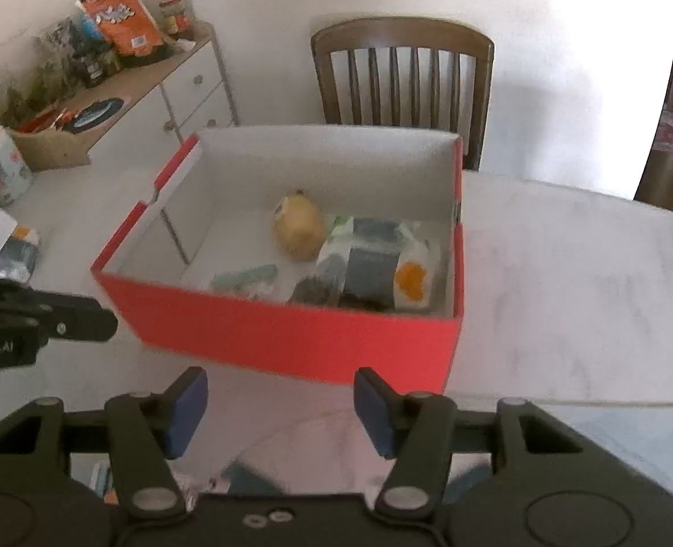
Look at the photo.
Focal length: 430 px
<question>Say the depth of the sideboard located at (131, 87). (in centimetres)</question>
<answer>81 cm</answer>
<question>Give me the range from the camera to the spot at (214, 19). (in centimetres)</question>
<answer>99 cm</answer>
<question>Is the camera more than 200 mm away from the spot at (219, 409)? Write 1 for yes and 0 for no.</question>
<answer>1</answer>
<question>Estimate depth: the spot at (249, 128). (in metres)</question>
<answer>0.41 m</answer>
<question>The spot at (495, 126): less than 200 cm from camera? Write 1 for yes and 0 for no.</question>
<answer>1</answer>
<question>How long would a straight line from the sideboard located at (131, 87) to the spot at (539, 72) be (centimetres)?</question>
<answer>101 cm</answer>
